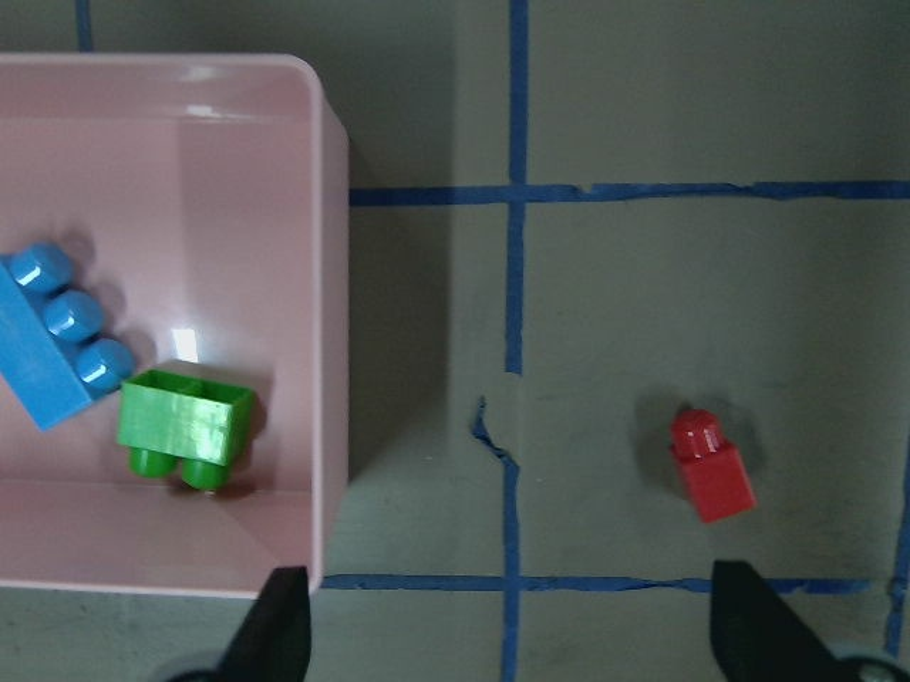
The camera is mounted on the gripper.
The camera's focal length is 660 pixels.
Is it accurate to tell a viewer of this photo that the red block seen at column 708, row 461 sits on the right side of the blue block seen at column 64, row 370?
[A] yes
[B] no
[A]
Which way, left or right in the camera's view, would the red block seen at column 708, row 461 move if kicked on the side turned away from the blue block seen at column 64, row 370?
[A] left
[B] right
[A]
